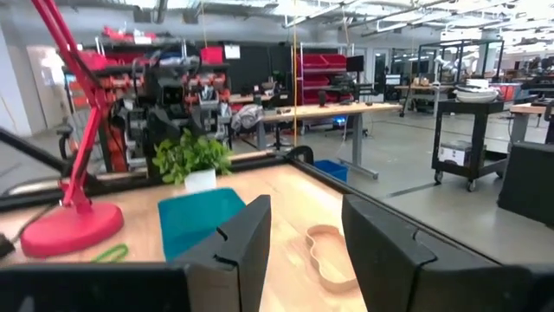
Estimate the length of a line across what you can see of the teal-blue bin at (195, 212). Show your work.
Real size ~ 13.6 cm
Edge pixels: (162, 233), (230, 188)
Apparent size = sqrt((230 - 162)**2 + (233 - 188)**2) = 82 px
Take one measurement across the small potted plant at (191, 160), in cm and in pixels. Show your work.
Real size ~ 10.1 cm
Edge pixels: (184, 181), (201, 136)
Apparent size = sqrt((201 - 184)**2 + (181 - 136)**2) = 48 px
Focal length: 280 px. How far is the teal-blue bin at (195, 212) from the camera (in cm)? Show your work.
Depth = focal length * real size / apparent size = 280 * 13.6 / 82 = 46.4 cm
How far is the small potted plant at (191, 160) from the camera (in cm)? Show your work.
Depth = focal length * real size / apparent size = 280 * 10.1 / 48 = 58.9 cm
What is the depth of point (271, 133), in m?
4.008
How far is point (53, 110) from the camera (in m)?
5.201
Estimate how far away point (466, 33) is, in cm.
553.8
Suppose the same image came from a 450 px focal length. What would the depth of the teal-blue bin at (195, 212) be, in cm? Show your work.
Depth = focal length * real size / apparent size = 450 * 13.6 / 82 = 74.6 cm
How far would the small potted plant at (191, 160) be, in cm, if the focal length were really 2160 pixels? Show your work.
Depth = focal length * real size / apparent size = 2160 * 10.1 / 48 = 454.5 cm
